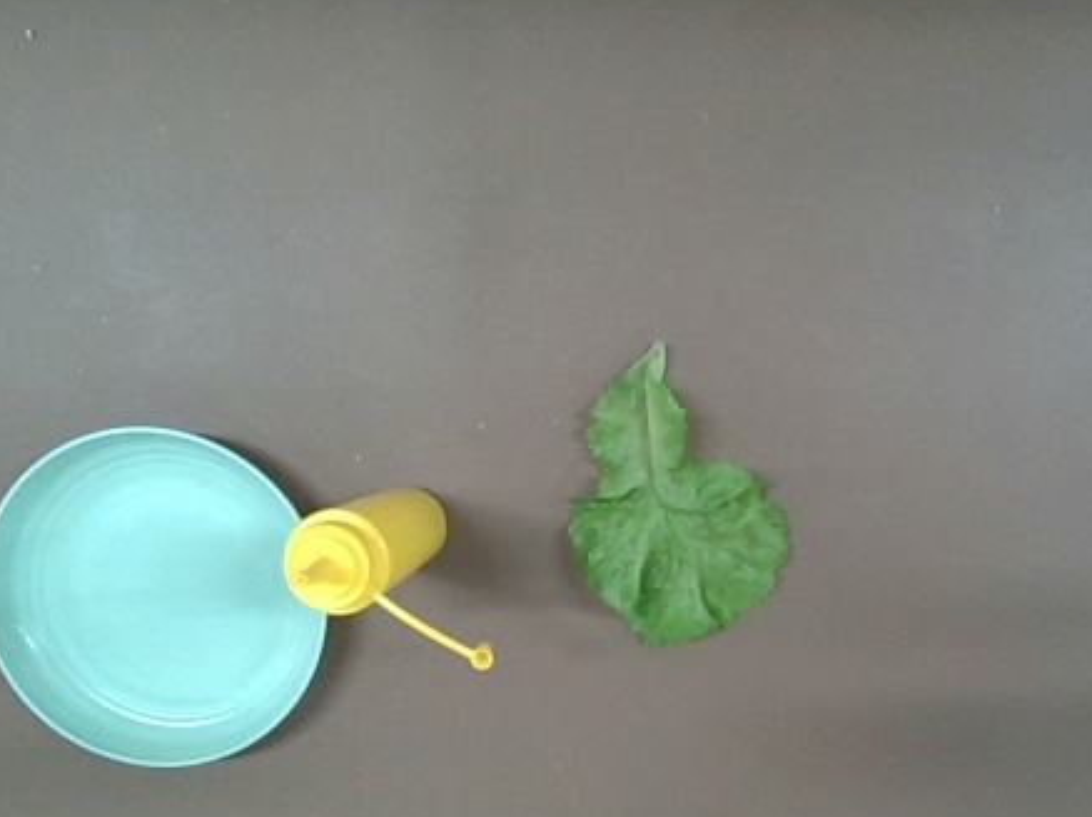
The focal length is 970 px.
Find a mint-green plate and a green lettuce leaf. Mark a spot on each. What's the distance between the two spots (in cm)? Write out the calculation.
Mint-green plate: pixel (148, 628), depth ≈ 56.7 cm
Green lettuce leaf: pixel (681, 541), depth ≈ 55.7 cm
Gap across the image ≈ 31.9 cm
Depth gap = 56.7 − 55.7 = 1.0 cm
Total distance = √(gap across the image² + depth gap²) = √(31.9² + 1.0²) = 31.9 cm
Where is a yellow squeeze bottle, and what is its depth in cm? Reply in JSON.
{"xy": [360, 546], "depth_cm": 41.7}
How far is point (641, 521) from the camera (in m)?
0.553
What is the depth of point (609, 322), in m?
0.548
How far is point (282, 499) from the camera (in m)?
0.536
